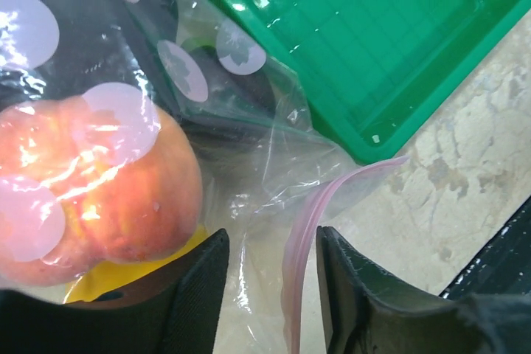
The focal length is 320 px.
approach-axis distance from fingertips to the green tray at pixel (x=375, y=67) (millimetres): 174
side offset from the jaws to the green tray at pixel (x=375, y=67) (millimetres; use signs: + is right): 79
